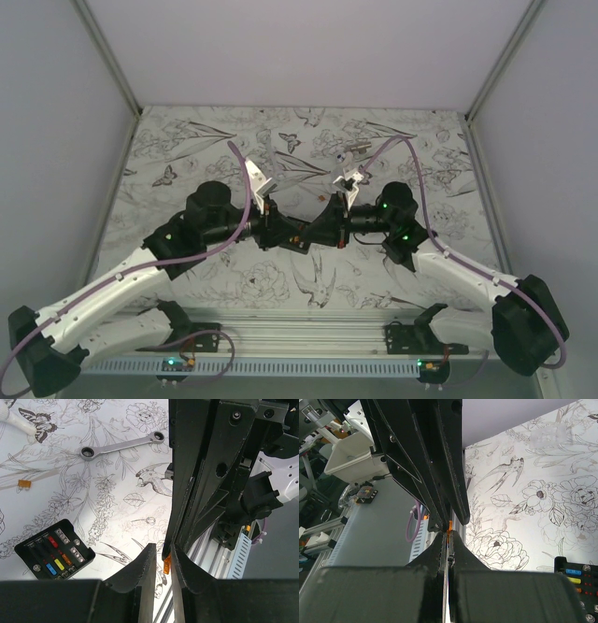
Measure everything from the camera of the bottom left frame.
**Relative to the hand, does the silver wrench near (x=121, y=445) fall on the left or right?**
left

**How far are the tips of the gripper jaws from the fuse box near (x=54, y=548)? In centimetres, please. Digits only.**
24.8

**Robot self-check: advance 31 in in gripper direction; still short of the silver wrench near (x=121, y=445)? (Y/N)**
N

